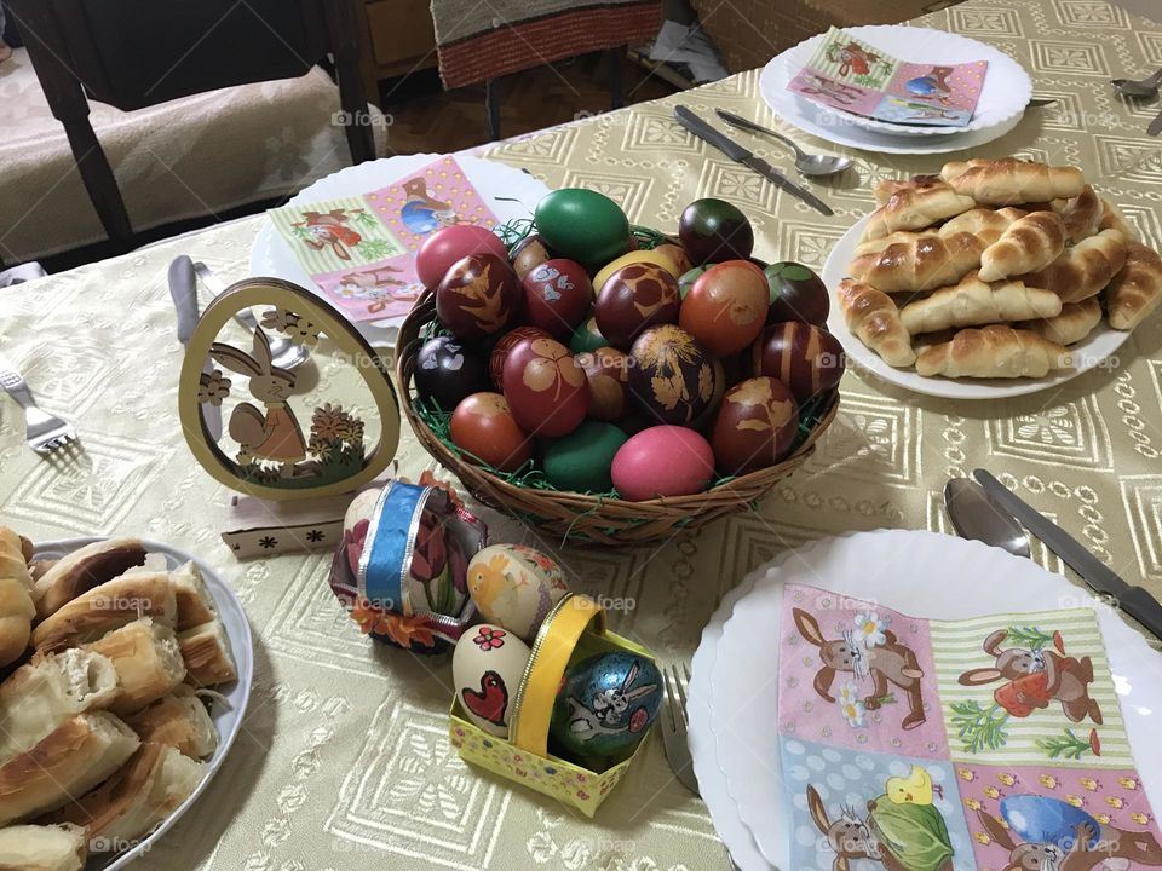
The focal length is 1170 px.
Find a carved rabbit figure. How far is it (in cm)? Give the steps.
Pixel: (274, 399)
Opposite edges: (254, 329), (287, 477)
Size in the image = sqrt((287 - 254)^2 + (477 - 329)^2) = 152 px
Physical size: about 9.6 cm
Distance from the camera = focal length * physical size / size in the image = 1170 * 9.6 / 152 = 73.9 cm
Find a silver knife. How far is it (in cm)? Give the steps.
Pixel: (187, 327)
Opposite edges: (177, 259), (216, 440)
Size in the image = sqrt((216 - 177)^2 + (440 - 259)^2) = 185 px
Physical size: about 14.8 cm
Distance from the camera = focal length * physical size / size in the image = 1170 * 14.8 / 185 = 93.6 cm
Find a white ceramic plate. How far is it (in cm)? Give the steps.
Pixel: (956, 387)
Opposite edges: (833, 312), (1114, 365)
Size in the image = sqrt((1114 - 833)^2 + (365 - 312)^2) = 286 px
Physical size: about 22.0 cm
Distance from the camera = focal length * physical size / size in the image = 1170 * 22.0 / 286 = 90.0 cm
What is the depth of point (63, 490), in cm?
81.7
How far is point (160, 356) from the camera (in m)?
0.910
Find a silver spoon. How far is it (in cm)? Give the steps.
Pixel: (800, 155)
Opposite edges: (714, 110), (841, 171)
Size in the image = sqrt((841 - 714)^2 + (171 - 110)^2) = 141 px
Physical size: about 13.3 cm
Distance from the camera = focal length * physical size / size in the image = 1170 * 13.3 / 141 = 110.4 cm
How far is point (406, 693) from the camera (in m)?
0.712
